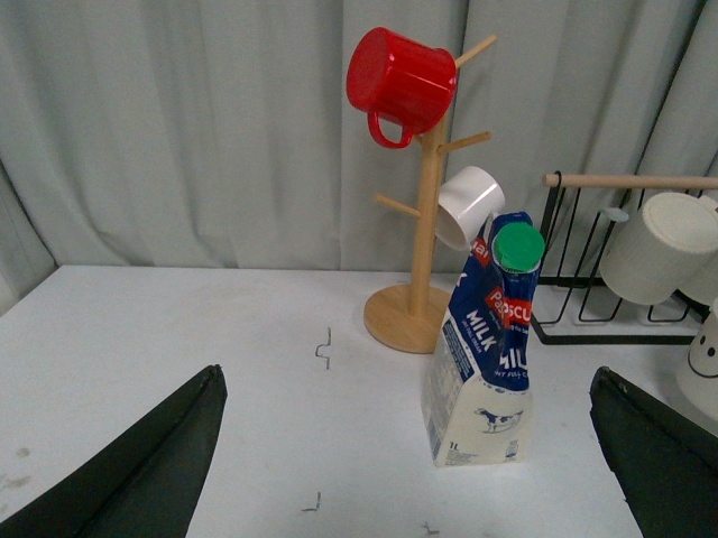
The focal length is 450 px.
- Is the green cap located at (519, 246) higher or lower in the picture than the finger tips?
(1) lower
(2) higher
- 2
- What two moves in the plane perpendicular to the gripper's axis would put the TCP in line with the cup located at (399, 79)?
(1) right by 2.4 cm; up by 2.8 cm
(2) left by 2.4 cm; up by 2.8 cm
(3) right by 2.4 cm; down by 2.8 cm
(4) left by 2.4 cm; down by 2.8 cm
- 1
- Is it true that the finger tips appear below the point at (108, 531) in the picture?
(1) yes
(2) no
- 2
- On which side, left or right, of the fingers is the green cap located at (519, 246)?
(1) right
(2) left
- 1
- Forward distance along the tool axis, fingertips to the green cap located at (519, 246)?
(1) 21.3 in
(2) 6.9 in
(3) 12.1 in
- 2
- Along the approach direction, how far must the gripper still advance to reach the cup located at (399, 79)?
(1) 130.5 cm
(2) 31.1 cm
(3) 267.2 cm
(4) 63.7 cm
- 2
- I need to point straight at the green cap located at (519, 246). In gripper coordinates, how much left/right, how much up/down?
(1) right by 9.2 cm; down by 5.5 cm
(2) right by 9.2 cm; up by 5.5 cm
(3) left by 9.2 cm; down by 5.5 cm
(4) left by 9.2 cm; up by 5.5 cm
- 1
